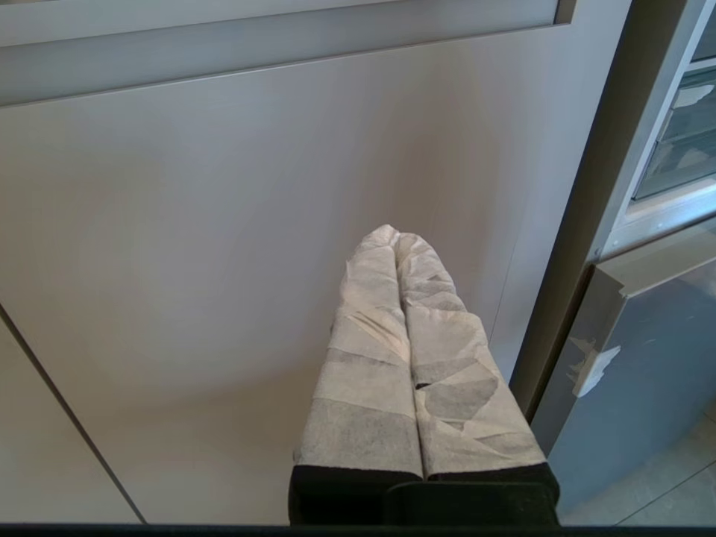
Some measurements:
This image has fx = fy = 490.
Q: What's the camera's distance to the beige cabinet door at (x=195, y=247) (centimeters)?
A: 36.1 cm from the camera.
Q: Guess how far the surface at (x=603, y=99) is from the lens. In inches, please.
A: 20.0 in or so.
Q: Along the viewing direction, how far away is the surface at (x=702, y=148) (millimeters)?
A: Depth: 617 mm.
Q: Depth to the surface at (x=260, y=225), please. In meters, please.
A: Depth: 0.376 m.
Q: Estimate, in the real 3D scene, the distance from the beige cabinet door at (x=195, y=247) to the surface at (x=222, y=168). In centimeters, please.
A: About 6.5 cm, straight-line.
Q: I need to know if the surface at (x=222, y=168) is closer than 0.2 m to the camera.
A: No.
